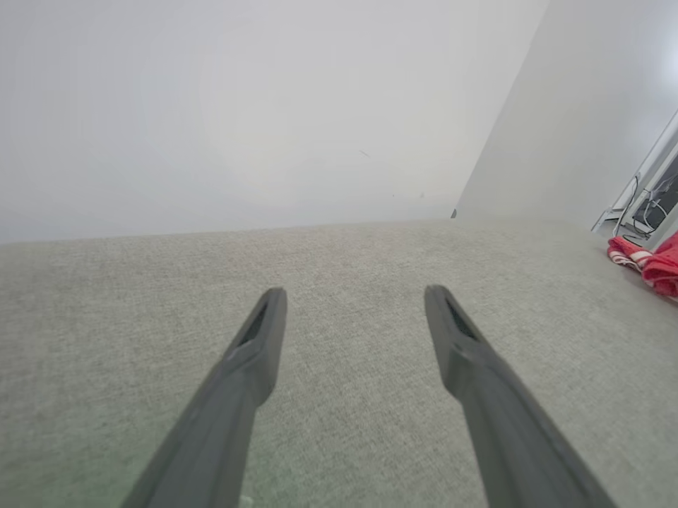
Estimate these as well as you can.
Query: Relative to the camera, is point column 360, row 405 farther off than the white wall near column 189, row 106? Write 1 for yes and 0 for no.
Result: 0
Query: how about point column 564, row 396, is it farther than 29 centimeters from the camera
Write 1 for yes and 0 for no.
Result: 0
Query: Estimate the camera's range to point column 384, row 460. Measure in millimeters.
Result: 135 millimeters
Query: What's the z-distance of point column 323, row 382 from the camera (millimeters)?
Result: 160 millimeters
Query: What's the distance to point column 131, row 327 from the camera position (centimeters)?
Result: 17.0 centimeters
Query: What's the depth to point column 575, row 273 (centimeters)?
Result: 32.2 centimeters
